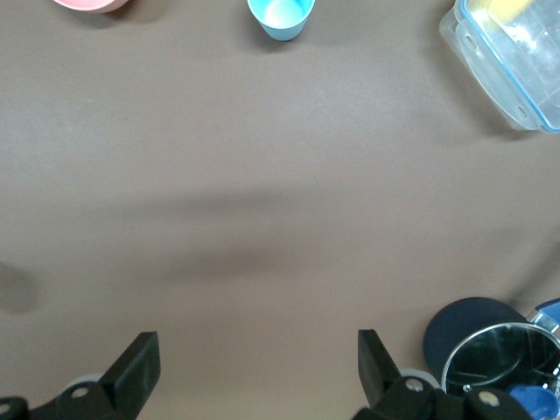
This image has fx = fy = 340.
1. closest to cam between the point at (309, 101) and the point at (89, 321)?
point at (309, 101)
2. Depth to the point at (45, 52), please. In centimetres, please. Round it. Number only.
46
3. quick q: the point at (325, 324) under 70cm from the cam?
yes
